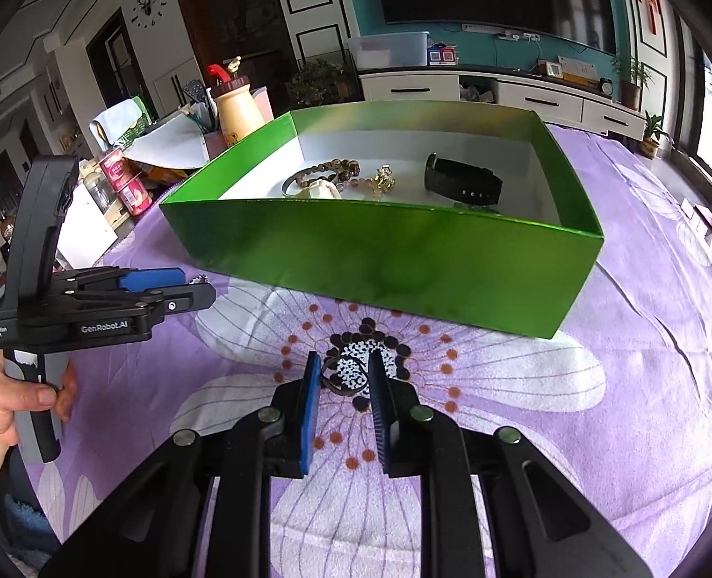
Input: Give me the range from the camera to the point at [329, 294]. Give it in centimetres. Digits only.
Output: 18.0
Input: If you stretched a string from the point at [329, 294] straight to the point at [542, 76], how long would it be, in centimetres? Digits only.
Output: 197.6
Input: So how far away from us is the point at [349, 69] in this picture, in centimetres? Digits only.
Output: 147.0
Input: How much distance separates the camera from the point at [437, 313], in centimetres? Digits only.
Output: 15.3
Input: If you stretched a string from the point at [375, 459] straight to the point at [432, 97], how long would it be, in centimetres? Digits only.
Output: 184.2
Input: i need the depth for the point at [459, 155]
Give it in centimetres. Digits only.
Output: 26.3
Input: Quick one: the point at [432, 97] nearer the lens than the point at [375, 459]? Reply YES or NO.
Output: NO
